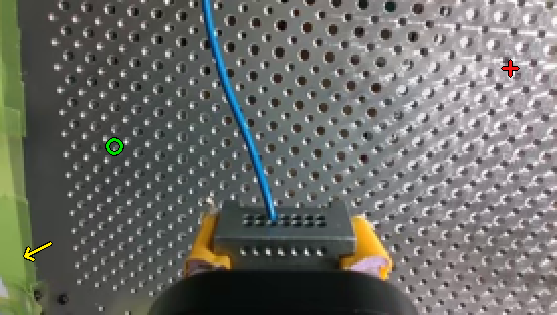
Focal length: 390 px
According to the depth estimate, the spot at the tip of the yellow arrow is 400 millimeters from the camera.
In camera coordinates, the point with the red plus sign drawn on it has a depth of 291 millimeters.
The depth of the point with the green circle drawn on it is 350 millimeters.
